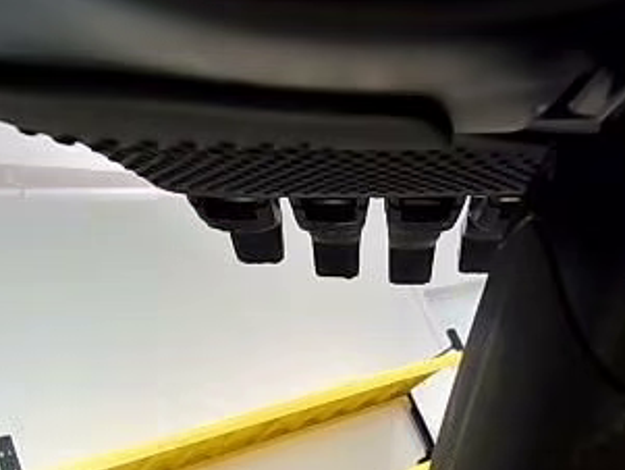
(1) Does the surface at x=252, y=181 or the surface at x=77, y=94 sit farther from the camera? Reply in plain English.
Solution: The surface at x=252, y=181 sits farther back.
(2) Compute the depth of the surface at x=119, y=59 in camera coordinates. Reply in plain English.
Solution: I'd say 6.3 cm.
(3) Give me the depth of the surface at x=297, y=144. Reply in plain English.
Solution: The camera is 7.6 cm from the surface at x=297, y=144.
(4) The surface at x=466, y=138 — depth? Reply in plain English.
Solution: Estimated at 7.0 cm.
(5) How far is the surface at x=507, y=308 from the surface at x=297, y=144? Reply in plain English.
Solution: Looks like 3.1 cm.
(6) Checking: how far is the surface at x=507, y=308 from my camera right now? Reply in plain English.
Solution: About 7.1 cm.
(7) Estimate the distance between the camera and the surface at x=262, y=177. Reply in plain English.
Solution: Its depth is about 9.2 cm.
